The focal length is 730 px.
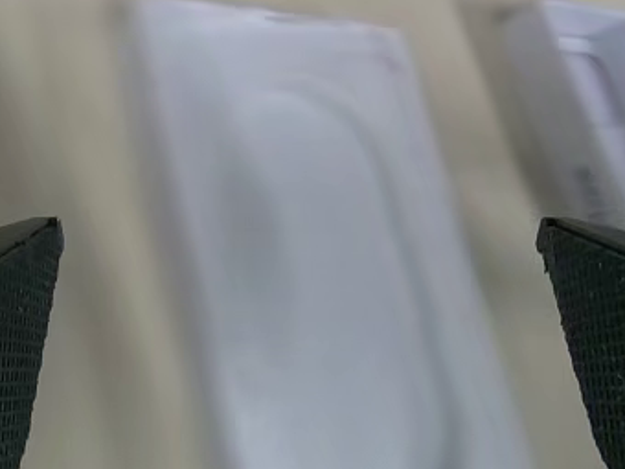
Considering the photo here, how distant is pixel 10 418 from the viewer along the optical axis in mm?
80

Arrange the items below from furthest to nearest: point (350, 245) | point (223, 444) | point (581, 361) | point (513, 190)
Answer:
point (513, 190), point (350, 245), point (223, 444), point (581, 361)

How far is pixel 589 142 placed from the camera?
1.024 ft

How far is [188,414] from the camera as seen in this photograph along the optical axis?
0.175 metres

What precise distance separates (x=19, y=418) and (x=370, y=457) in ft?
0.451

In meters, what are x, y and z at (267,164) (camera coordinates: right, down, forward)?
(-0.014, -0.021, 0.218)

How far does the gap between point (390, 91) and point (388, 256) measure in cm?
6.8

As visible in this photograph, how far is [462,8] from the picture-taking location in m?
0.327

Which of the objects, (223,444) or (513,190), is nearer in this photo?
(223,444)

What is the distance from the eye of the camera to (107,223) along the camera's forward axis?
179mm

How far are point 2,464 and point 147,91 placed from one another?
0.139 metres

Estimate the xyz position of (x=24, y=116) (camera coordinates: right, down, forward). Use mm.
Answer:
(-72, -30, 175)

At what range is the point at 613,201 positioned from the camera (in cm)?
30.7

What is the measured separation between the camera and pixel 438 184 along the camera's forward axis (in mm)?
267

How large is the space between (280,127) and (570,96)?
0.151 m

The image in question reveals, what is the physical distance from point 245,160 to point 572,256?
0.129 metres

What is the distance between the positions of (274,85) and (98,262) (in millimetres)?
89

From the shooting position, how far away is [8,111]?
0.172 m

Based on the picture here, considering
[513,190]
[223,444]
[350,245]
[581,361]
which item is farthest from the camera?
[513,190]

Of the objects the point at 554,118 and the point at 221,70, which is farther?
the point at 554,118

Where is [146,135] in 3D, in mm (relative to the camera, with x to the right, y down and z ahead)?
(-46, -27, 194)

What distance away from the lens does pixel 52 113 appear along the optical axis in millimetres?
180

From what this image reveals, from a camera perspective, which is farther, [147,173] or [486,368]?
[486,368]
